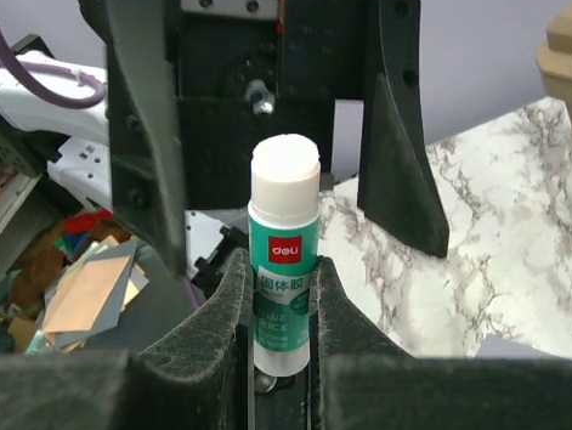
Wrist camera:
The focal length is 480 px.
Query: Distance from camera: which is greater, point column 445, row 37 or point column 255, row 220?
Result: Point column 445, row 37 is the more distant one.
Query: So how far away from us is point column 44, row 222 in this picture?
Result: 2.867 m, roughly.
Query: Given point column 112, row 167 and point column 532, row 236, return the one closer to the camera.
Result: Point column 112, row 167, it seems.
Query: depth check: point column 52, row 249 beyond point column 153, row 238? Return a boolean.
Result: true
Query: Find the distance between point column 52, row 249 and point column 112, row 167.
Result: My estimate is 2.601 m.
